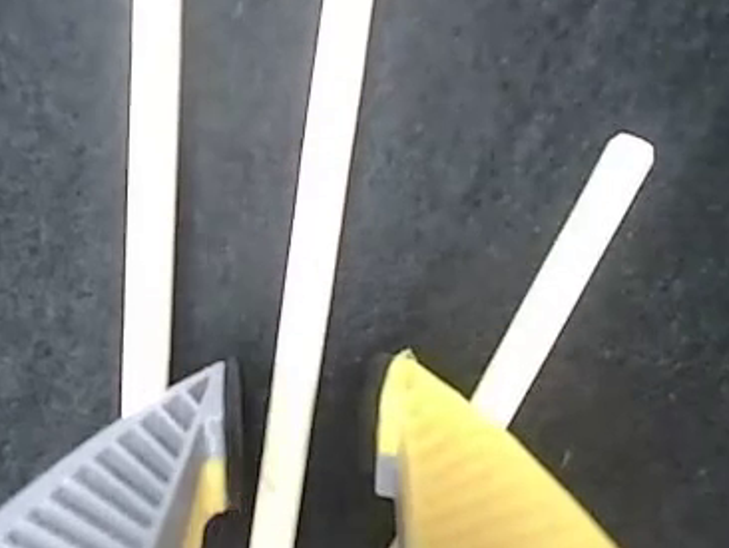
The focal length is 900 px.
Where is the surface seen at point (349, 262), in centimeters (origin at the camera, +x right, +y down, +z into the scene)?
(-0.2, -0.2, 11.6)

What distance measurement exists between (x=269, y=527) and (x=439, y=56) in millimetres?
67

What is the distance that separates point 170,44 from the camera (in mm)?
105

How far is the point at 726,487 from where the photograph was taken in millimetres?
131

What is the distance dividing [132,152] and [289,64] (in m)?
0.022

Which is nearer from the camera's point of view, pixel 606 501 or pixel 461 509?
pixel 461 509

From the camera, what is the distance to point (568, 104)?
0.113m

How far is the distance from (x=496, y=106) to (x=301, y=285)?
0.033m

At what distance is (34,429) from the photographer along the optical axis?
0.115m

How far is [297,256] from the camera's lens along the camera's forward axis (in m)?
0.114

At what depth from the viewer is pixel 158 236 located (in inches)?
4.36

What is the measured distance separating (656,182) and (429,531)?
5.2 cm

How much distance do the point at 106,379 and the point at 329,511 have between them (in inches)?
1.41

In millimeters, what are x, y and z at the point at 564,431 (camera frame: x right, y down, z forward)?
(27, 21, 126)

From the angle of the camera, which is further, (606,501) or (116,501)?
(606,501)

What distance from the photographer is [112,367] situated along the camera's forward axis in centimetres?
11.4

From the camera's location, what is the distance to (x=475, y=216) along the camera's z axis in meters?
0.116

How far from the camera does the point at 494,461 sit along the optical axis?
0.108 meters

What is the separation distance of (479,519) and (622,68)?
5.6 cm

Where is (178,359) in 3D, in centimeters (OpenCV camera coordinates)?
(-2.4, 1.1, 11.6)
